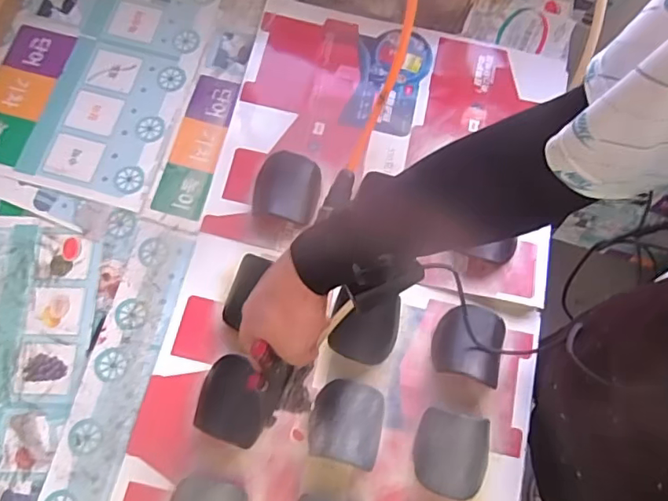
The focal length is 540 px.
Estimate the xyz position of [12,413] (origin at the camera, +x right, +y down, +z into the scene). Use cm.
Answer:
(-38.2, 19.4, 64.4)

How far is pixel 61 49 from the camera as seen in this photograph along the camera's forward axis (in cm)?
80.1

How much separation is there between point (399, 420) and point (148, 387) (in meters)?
0.310

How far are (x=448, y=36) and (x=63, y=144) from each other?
589mm

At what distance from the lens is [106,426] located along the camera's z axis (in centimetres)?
64.0

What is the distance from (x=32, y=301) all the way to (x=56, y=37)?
1.328 ft

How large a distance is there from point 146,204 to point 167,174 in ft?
0.167

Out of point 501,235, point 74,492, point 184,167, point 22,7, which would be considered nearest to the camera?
point 501,235

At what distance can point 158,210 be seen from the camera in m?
0.731

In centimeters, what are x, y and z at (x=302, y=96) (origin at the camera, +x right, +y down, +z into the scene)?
(-4.6, -22.6, 79.6)

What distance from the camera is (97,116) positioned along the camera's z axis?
30.24 inches

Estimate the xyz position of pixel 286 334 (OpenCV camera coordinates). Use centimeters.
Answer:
(-4.1, 7.3, 46.7)

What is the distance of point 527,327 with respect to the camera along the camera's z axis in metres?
0.708

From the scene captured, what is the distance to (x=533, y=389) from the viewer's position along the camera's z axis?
2.265ft

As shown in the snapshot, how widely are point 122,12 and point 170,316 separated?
47.9cm

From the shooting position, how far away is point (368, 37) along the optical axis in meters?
0.831

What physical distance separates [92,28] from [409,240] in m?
0.640

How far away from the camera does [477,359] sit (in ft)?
2.121

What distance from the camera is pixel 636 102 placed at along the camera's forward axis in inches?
10.30

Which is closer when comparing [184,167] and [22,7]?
[184,167]

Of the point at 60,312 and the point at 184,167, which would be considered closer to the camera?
the point at 60,312

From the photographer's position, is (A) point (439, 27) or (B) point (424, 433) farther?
(A) point (439, 27)

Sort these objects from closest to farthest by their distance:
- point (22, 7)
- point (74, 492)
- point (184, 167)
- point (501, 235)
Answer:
point (501, 235), point (74, 492), point (184, 167), point (22, 7)
